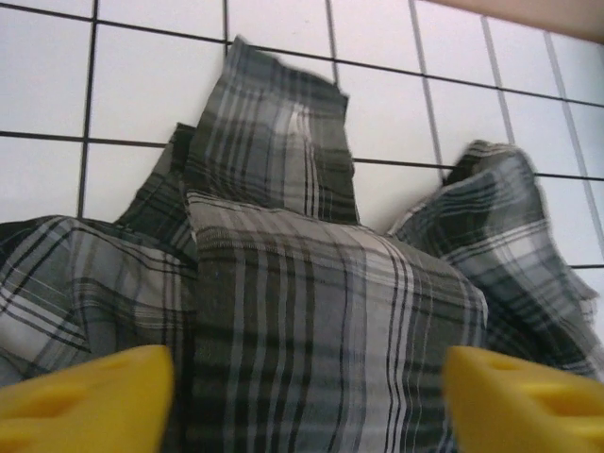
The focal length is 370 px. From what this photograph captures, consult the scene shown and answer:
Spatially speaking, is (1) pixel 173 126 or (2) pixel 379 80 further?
(2) pixel 379 80

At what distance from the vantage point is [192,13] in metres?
0.31

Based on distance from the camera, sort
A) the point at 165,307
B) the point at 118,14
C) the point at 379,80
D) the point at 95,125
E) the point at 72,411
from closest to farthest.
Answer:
the point at 72,411
the point at 165,307
the point at 95,125
the point at 118,14
the point at 379,80

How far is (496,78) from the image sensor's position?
413mm

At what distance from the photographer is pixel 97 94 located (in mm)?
270

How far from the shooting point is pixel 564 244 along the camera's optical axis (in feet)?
1.25

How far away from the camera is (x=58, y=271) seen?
0.22 m

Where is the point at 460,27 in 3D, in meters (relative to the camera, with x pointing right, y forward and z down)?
(0.179, 0.414, -0.225)

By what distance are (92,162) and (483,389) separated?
0.27m

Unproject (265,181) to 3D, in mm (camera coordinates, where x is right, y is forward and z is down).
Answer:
(-26, 279, -35)

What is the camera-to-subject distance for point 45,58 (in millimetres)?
264

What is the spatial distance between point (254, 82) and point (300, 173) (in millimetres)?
89

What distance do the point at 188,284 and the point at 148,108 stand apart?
138 mm

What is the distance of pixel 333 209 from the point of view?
0.945 ft

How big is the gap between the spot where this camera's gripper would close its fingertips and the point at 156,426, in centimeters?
3.7

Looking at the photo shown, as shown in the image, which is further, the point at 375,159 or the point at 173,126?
the point at 375,159

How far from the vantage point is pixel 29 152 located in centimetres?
24.6

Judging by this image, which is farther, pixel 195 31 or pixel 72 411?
pixel 195 31

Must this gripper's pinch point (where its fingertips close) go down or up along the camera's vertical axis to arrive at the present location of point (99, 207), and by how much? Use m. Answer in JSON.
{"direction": "up", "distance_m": 0.049}

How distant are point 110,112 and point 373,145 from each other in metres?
0.21

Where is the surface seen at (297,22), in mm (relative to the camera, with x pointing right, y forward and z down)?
(-2, 344, -192)

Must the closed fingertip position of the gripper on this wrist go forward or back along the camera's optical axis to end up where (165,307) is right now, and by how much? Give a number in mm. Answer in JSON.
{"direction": "forward", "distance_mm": 140}

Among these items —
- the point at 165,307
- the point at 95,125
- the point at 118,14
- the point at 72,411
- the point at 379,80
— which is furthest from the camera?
the point at 379,80

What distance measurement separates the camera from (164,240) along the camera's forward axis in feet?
0.83

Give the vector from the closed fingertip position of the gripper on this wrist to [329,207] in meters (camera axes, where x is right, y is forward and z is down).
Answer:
(0.021, 0.193, -0.051)

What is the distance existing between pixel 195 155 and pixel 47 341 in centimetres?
14.8

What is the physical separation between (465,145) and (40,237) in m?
0.37
